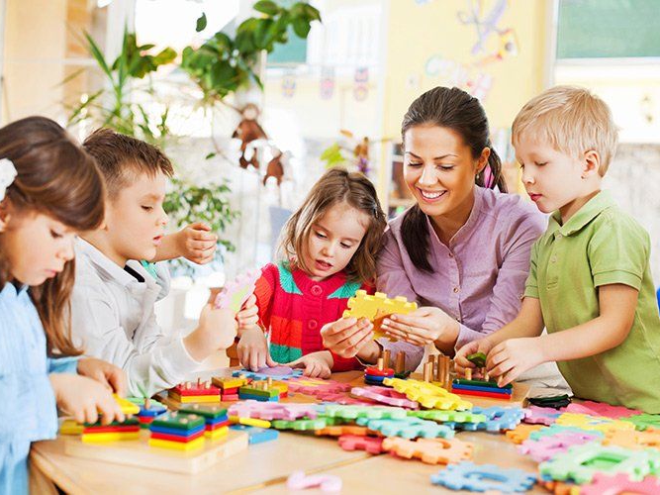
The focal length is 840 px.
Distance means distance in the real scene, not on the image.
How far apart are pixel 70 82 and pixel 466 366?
4.94 metres

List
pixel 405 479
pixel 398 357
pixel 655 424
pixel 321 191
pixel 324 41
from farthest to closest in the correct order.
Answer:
pixel 324 41 > pixel 321 191 > pixel 398 357 > pixel 655 424 > pixel 405 479

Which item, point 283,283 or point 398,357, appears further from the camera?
point 283,283

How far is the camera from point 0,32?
6190 mm

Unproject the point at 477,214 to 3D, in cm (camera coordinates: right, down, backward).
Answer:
(38, -9, -217)

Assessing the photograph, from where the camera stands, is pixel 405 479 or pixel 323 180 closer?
pixel 405 479

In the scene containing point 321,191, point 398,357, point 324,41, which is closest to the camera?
point 398,357

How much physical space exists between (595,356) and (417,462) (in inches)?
26.1

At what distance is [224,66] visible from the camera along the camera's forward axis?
535 cm

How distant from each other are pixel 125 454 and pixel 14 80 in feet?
18.5

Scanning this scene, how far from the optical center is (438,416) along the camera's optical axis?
1.44m

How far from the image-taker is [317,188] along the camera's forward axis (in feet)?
7.41

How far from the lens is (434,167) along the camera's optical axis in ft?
6.68

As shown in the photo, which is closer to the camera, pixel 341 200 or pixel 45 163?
pixel 45 163

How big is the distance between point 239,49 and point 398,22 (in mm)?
1021

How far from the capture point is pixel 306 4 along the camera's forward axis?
16.9 ft

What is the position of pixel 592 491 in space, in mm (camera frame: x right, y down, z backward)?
(338, 315, -1083)

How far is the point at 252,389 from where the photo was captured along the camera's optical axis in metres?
1.58

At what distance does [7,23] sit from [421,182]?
5158 mm

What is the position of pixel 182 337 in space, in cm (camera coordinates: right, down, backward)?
(-27, 16, -153)

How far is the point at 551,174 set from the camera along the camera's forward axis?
1752mm

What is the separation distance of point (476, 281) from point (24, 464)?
1.24 metres

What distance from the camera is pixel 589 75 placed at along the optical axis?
4746 mm
